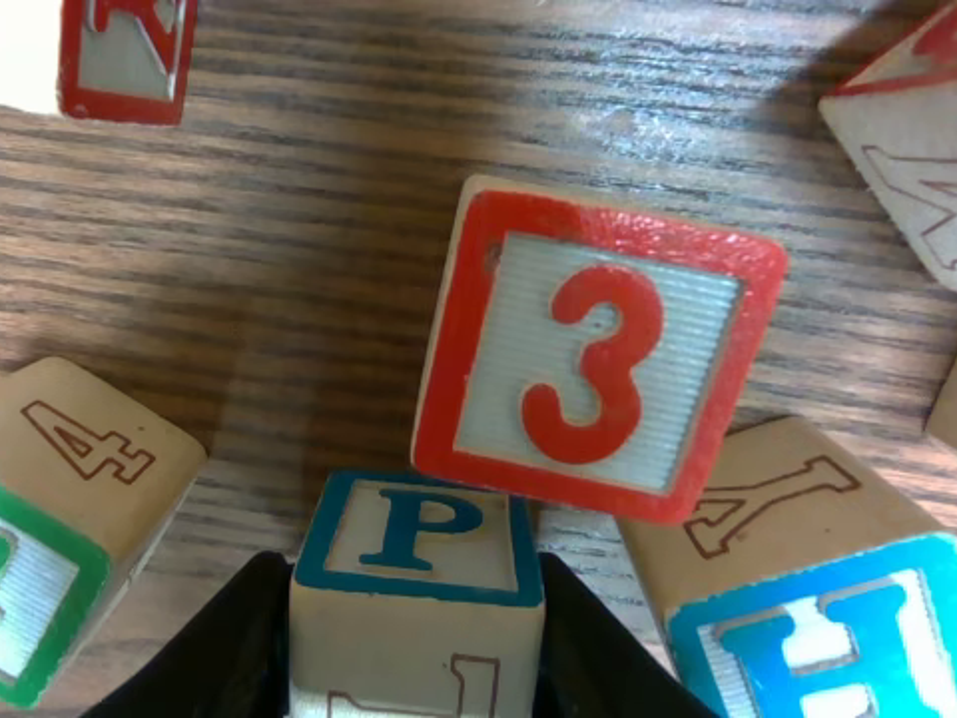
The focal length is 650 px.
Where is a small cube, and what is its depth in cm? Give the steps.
Position in the image: (417, 589)
Opposite edges: (292, 594), (543, 594)
Size in the image = 543 − 292 = 251 px
Real size ≈ 2.9 cm
Distance from the camera = focal length × real size ÷ size in the image = 650 × 2.9 ÷ 251 = 7.5 cm
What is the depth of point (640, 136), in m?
0.084
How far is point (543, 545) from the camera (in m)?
0.103
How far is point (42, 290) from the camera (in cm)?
10.0
